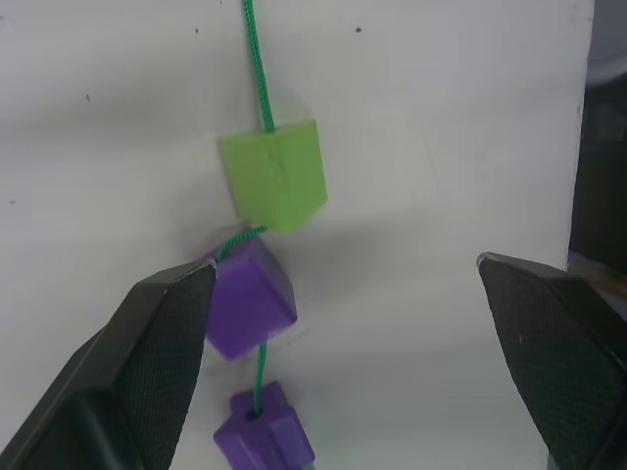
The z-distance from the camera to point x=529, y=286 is 8.0 cm.
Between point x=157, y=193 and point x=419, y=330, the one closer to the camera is point x=157, y=193.
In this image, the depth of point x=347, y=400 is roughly 18.0 cm.
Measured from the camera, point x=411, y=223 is 15.0 cm away.
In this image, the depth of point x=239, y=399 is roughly 16.8 cm.
